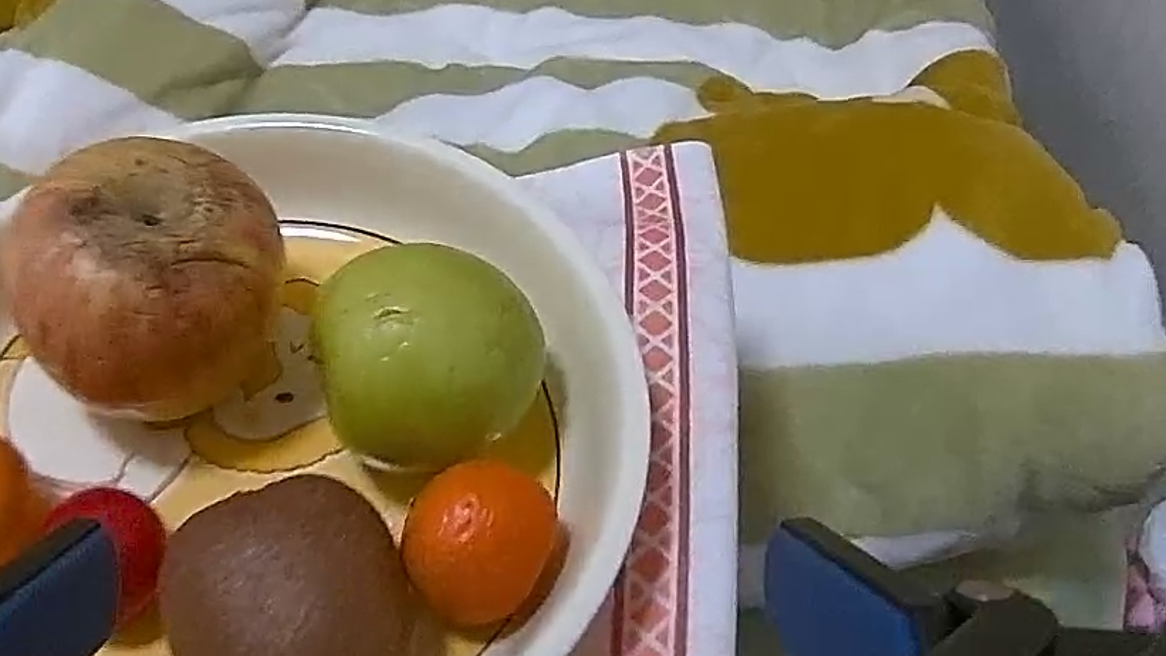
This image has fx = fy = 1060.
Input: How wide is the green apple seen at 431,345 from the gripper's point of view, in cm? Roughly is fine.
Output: Width-wise, the green apple seen at 431,345 comes in at 5 centimeters.
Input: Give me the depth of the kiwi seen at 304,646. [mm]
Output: The depth of the kiwi seen at 304,646 is 196 millimeters.
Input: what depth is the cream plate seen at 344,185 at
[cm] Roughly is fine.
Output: The camera sees the cream plate seen at 344,185 at a depth of 31 centimeters.
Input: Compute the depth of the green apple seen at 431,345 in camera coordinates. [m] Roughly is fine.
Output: Relative to the camera, the green apple seen at 431,345 sits at a depth of 0.23 meters.
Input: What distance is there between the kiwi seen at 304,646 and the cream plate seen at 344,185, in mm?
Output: The distance of the kiwi seen at 304,646 from the cream plate seen at 344,185 is about 150 millimeters.
